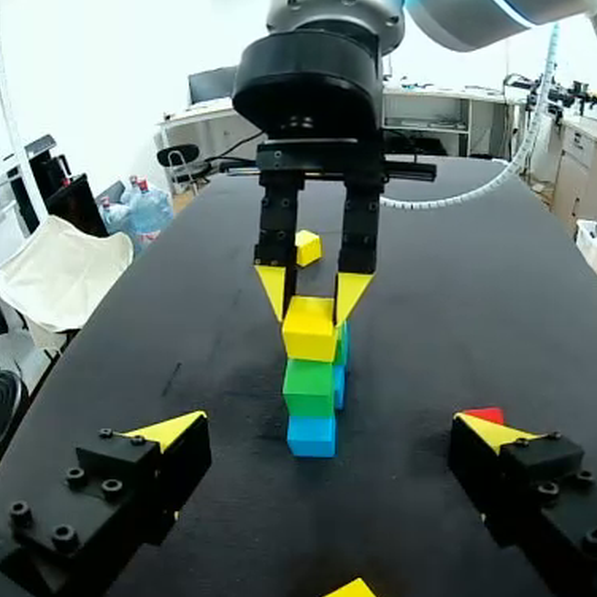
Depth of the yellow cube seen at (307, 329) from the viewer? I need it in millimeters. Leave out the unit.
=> 202
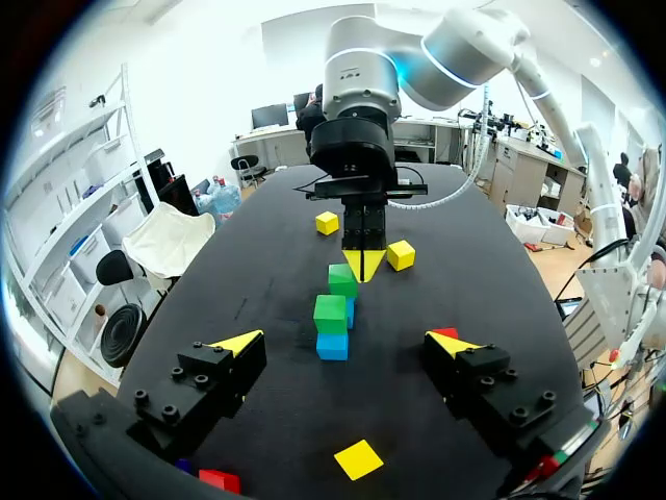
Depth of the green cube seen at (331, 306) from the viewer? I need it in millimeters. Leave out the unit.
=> 216
